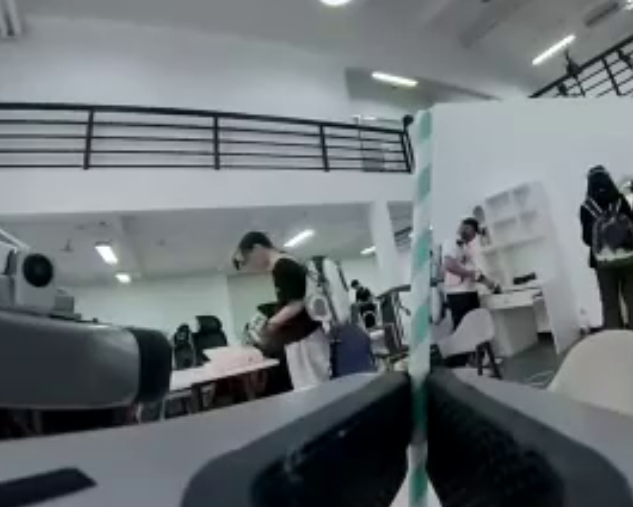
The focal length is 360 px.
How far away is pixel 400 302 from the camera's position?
4.07 metres

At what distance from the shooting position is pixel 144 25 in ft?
14.25

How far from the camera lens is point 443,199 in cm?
468.1

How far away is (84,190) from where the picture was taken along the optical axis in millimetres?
3862

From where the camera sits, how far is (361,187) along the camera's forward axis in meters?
4.96

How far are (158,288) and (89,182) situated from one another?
305.2 centimetres

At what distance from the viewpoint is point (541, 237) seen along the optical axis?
3.44 meters

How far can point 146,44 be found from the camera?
435.7cm

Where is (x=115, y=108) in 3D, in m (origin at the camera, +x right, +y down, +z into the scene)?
(-2.439, -1.589, 4.013)

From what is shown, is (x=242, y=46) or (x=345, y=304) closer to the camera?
(x=345, y=304)

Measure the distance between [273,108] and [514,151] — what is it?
3.22 meters

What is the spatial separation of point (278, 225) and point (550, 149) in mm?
3852

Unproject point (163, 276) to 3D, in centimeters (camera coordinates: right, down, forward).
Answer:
(-275.9, 44.2, 667.9)

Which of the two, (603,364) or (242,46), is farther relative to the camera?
(242,46)

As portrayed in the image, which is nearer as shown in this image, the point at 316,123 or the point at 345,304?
the point at 345,304

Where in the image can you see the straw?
(421, 297)

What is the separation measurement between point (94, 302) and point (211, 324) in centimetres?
408.2

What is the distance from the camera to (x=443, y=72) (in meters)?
5.63
